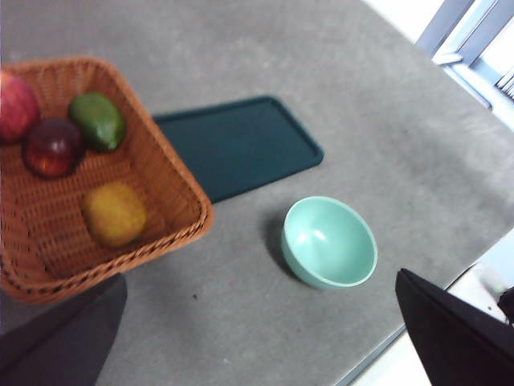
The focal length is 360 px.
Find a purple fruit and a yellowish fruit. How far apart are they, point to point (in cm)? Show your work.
Purple fruit: at (53, 147), depth ~ 37.4 cm
Yellowish fruit: at (112, 213), depth ~ 36.0 cm
Gap in the image plane ~ 9.4 cm
Depth gap = 37.4 - 36.0 = 1.4 cm
Total distance = sqrt(gap in the image plane**2 + depth gap**2) = sqrt(9.4**2 + 1.4**2) = 9.5 cm
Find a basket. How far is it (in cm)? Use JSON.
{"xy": [173, 174], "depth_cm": 41.1}
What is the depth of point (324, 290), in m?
0.454
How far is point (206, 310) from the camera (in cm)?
38.9
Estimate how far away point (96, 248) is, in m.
0.383
